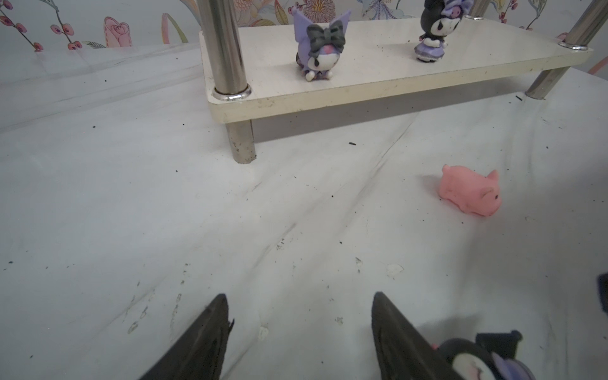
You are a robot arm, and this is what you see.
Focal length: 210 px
gripper lateral delta to the purple figurine at pixel (321,42) (cm)	right: 1.8
gripper tip distance to the pink pig (cm)	16.7
planar end effector move to the chrome leg at pixel (239,129) (cm)	left: 5.2; up: 4.3
Cam-frame TCP up/down to face the purple figurine at pixel (321,42)	up
